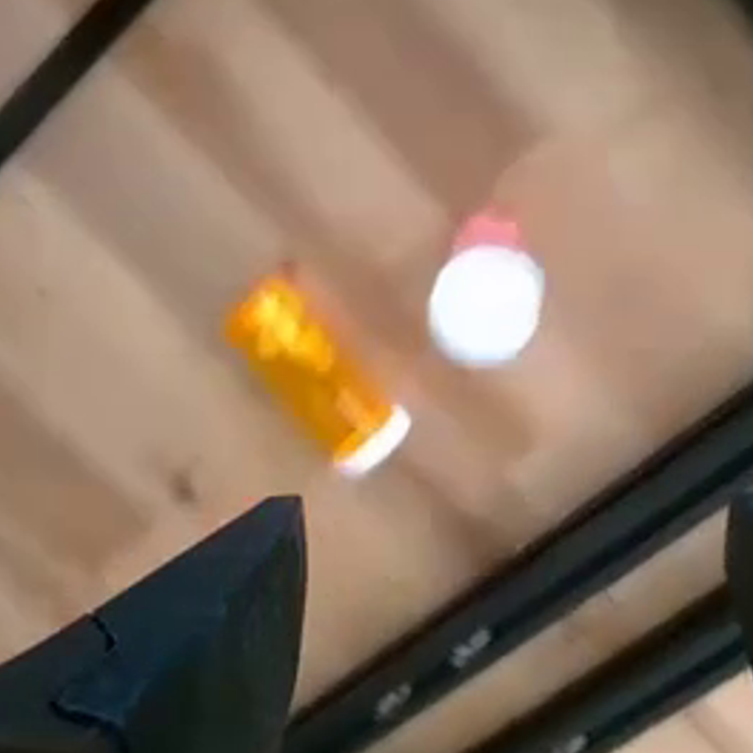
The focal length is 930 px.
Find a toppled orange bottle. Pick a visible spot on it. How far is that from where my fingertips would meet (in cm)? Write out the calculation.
Where the fingertips would meet: at (531, 529), depth ≈ 10.9 cm
Toppled orange bottle: at (306, 372), depth ≈ 28.6 cm
Ahead = object depth − fingertip depth = 28.6 − 10.9 = 17.7 cm
Right of the fingertips ≈ -5.2 cm
Down from the fingertips ≈ -1.8 cm
Distance = √(ahead² + right² + down²) = √(17.7² + (-5.2)² + (-1.8)²) = 18.5 cm
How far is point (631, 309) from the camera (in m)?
0.29
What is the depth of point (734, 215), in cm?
27.9
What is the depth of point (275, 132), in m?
0.28
